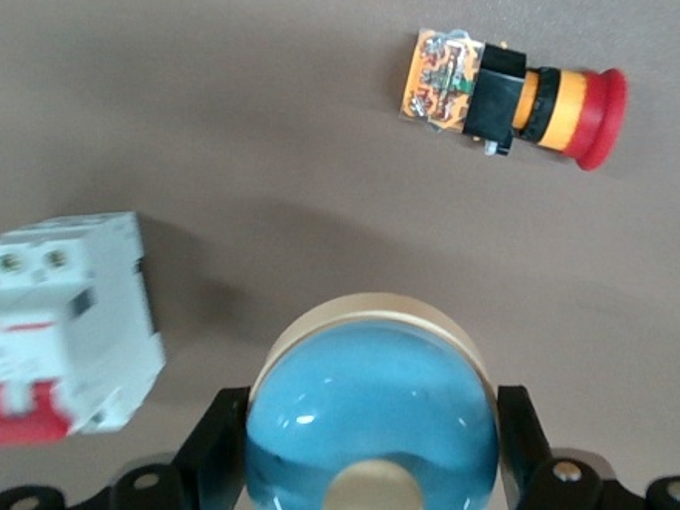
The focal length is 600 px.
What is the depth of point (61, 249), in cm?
20.9
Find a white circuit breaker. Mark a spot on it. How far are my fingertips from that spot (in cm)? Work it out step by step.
Where the fingertips would meet: at (371, 410), depth ~ 16.4 cm
White circuit breaker: at (56, 353), depth ~ 19.4 cm
Ahead = object depth - fingertip depth = 19.4 - 16.4 = 3.0 cm
Right of the fingertips ~ -10.5 cm
Down from the fingertips ~ -0.7 cm
Distance = sqrt(ahead**2 + right**2 + down**2) = sqrt(3.0**2 + (-10.5)**2 + (-0.7)**2) = 10.9 cm
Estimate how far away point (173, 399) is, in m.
0.270
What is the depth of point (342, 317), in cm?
14.2
